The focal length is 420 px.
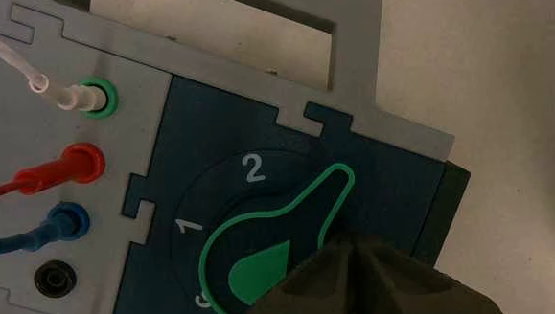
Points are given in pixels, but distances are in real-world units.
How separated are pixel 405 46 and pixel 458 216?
103mm

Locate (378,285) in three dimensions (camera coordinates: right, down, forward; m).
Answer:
(0.024, 0.031, 0.096)

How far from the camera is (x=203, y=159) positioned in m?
0.148

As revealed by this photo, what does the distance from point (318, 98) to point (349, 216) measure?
0.144ft

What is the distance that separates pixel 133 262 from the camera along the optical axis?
15.6cm

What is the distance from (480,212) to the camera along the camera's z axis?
232 millimetres

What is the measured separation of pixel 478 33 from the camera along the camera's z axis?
0.215 m

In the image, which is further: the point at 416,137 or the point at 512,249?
the point at 512,249

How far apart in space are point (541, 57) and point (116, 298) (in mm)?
238

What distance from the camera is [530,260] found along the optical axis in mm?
235

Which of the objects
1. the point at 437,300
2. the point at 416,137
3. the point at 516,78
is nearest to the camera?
the point at 437,300

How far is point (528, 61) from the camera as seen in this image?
0.216 metres

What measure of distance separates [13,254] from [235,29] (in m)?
0.142

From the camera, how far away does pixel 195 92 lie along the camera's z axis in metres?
0.144

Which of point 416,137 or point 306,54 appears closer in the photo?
point 416,137

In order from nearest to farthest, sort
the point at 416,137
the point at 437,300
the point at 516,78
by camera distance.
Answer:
1. the point at 437,300
2. the point at 416,137
3. the point at 516,78

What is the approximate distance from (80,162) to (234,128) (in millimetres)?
51

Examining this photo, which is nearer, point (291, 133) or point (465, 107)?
point (291, 133)

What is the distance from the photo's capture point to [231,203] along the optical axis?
0.150 metres

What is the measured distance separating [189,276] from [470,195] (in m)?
0.164

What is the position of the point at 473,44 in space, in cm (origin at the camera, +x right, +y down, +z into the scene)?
(10.6, -6.1, 21.6)

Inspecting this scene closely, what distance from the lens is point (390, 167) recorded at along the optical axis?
14.4 cm

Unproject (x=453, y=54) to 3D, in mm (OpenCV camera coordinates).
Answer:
(96, -56, 218)
